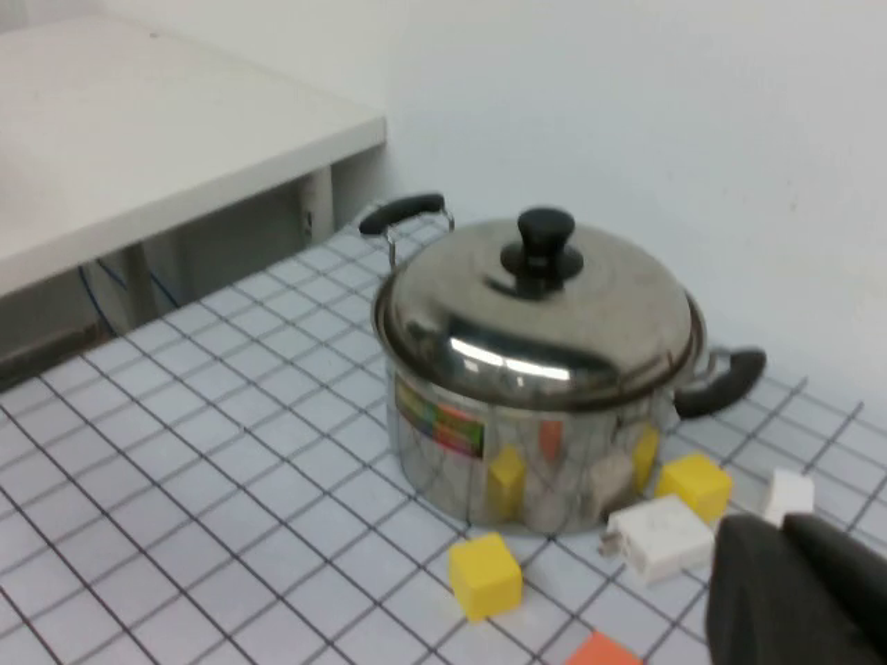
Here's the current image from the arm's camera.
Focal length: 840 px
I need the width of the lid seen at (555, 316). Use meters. 0.189 m
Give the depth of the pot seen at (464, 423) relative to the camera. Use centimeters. 50.5 cm
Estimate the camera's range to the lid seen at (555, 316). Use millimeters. 501 mm
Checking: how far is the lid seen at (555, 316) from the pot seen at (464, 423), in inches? 3.3 in
